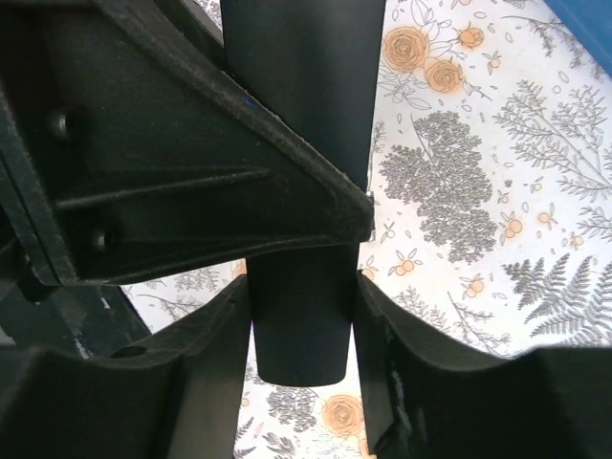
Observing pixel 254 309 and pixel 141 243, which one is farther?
pixel 254 309

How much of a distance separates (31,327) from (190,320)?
1.199ft

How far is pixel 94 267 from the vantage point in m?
0.09

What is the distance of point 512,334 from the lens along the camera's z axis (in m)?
0.32

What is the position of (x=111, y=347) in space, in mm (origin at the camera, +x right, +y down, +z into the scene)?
(-187, 109, 357)

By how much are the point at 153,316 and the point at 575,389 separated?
364mm

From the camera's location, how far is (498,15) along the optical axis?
31.3cm

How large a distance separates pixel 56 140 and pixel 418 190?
0.29 metres

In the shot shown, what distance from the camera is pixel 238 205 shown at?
100 mm

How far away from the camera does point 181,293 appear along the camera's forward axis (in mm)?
346

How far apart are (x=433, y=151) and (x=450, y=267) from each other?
0.10 m

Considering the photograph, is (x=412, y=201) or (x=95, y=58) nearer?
(x=95, y=58)

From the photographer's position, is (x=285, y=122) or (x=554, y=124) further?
(x=554, y=124)

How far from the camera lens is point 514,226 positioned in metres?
0.32

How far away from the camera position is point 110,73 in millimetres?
79

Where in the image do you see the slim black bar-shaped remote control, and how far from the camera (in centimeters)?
(303, 324), 13.7 centimeters

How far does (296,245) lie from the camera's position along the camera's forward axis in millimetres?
107

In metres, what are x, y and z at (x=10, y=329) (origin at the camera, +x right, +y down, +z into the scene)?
(-0.291, 0.094, 0.365)
